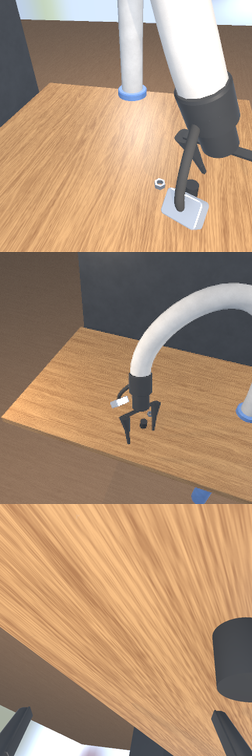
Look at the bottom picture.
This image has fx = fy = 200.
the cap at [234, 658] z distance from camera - 3.2 inches
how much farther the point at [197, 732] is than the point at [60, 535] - 5.7 inches
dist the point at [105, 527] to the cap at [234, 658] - 2.9 inches
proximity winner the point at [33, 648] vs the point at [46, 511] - the point at [46, 511]
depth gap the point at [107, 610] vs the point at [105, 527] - 1.3 inches
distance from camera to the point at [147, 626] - 4.3 inches
